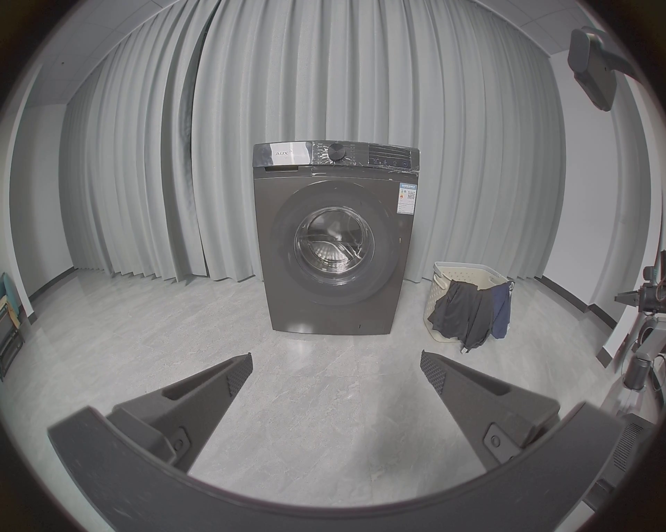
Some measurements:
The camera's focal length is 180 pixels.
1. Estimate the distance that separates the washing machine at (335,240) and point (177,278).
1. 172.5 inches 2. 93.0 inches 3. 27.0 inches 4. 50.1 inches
4. 50.1 inches
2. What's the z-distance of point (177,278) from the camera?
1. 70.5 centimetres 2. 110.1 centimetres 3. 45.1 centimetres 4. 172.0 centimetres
2. 110.1 centimetres
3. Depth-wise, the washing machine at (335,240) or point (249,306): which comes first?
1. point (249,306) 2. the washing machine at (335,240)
2. the washing machine at (335,240)
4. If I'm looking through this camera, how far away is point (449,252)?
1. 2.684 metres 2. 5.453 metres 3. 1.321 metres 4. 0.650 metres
3. 1.321 metres
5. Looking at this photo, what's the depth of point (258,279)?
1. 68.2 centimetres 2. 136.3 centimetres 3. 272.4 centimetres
2. 136.3 centimetres
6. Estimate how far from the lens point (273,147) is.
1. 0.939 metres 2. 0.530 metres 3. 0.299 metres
2. 0.530 metres
